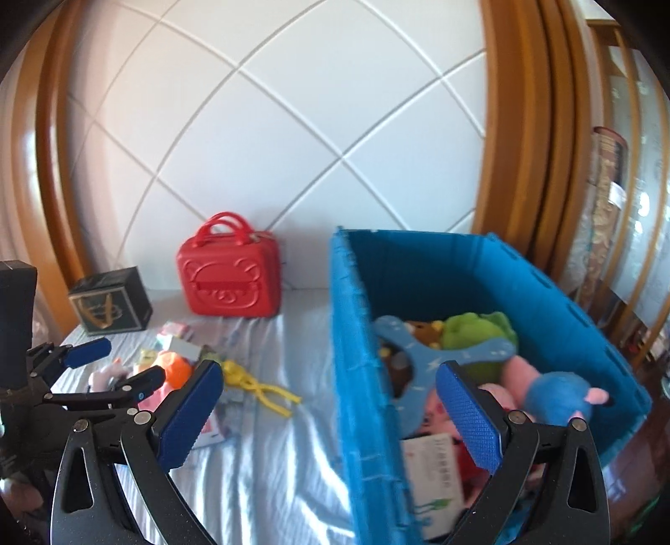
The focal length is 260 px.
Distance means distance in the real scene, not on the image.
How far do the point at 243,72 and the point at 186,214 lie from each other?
47.8 cm

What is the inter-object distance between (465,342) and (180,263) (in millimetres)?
703

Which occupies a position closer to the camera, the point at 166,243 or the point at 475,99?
the point at 475,99

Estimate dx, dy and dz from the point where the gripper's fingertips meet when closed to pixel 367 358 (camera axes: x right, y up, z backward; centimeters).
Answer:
(3.4, -3.0, -10.4)

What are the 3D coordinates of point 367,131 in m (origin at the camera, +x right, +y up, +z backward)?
(0.108, 0.433, -0.626)

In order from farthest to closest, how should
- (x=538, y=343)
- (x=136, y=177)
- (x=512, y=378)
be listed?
(x=136, y=177) → (x=538, y=343) → (x=512, y=378)

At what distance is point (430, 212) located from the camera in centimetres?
75.8

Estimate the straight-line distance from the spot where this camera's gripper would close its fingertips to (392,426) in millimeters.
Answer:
91

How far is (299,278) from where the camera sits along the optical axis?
865 millimetres

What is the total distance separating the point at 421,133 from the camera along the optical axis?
0.62 m

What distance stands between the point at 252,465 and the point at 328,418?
182 millimetres

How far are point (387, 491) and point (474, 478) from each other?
5.59 inches

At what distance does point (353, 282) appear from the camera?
341 mm

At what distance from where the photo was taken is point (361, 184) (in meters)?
0.71

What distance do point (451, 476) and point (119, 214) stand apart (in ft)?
3.66

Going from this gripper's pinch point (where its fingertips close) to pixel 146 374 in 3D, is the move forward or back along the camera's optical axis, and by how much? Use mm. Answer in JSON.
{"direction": "forward", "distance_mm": 20}

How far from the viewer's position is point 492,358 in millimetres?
322

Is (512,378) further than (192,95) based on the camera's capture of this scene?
No

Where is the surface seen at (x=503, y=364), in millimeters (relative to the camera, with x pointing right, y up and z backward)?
(272, -123, -323)

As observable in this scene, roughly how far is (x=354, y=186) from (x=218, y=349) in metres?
0.59

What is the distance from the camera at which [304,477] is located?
0.36 m

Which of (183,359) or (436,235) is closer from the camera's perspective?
(183,359)

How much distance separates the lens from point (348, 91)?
1.837 feet

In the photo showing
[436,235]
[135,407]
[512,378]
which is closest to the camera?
[135,407]

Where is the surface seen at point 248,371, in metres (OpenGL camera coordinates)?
(-0.190, -0.199, -0.563)

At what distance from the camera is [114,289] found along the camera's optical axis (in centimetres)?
55.7

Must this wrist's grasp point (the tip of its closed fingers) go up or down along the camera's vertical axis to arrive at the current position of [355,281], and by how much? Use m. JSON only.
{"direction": "up", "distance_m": 0.043}
